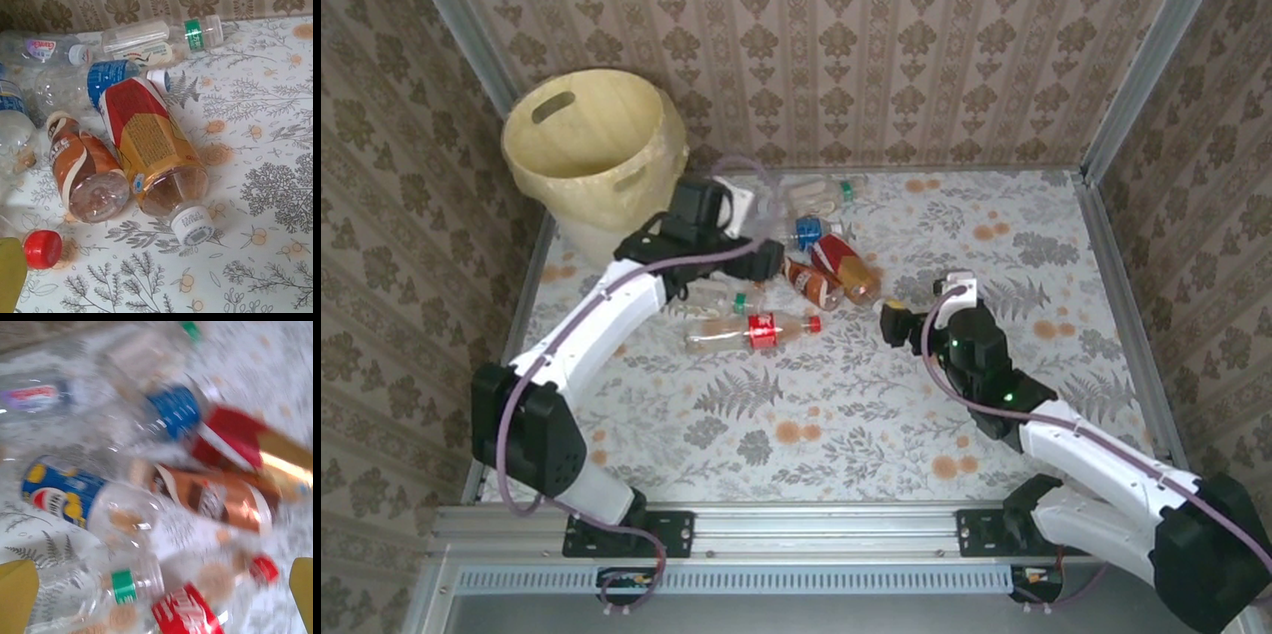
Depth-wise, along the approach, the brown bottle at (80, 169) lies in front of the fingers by 17 centimetres.
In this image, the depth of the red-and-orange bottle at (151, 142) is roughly 28 centimetres.
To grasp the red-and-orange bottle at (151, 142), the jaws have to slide left.
